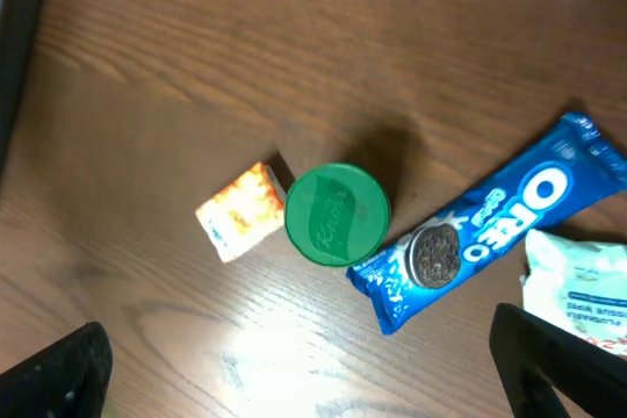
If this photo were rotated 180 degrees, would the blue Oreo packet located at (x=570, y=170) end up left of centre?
yes
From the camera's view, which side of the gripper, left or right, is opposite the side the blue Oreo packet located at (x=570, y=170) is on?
left
